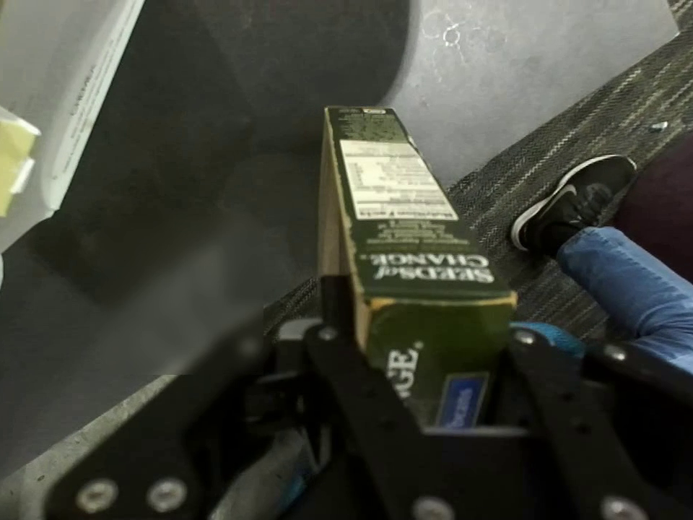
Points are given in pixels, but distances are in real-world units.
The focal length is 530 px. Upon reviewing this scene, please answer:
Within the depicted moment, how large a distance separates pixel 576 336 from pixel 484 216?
476 mm

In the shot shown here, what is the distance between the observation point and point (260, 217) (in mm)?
316

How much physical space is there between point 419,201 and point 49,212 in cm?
24.1

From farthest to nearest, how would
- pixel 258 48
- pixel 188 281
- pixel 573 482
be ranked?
pixel 188 281, pixel 258 48, pixel 573 482

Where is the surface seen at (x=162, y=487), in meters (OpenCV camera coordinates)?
(-0.028, 0.035, 0.080)

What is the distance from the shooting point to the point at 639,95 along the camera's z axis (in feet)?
4.13

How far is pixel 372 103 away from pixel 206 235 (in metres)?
0.12

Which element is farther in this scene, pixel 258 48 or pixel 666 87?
pixel 666 87

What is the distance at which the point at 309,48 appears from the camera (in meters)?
0.28

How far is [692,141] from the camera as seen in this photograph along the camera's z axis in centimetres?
127.3

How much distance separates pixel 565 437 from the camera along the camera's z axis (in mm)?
89

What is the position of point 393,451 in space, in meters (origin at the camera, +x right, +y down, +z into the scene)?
(0.007, 0.029, 0.082)

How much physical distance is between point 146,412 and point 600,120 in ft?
4.52

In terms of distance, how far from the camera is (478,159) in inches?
12.43

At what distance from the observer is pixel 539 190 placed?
4.362 ft

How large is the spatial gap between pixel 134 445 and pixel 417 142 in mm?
256

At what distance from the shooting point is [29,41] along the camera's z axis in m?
0.16

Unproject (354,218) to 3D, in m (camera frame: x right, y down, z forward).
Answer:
(0.002, -0.011, 0.139)

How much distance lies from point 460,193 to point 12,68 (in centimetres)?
121.5

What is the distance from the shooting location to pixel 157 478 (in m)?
0.08

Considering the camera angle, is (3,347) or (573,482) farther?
(3,347)

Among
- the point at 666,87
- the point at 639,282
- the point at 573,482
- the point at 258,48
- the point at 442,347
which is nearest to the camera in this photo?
the point at 573,482

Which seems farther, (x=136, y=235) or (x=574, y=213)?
(x=574, y=213)
